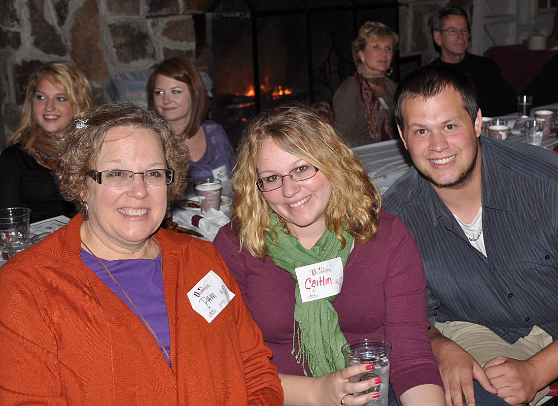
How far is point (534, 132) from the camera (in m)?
3.105
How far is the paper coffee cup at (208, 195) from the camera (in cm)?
239.8
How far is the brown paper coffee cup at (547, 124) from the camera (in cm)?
342.4
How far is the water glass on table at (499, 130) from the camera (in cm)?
309.8
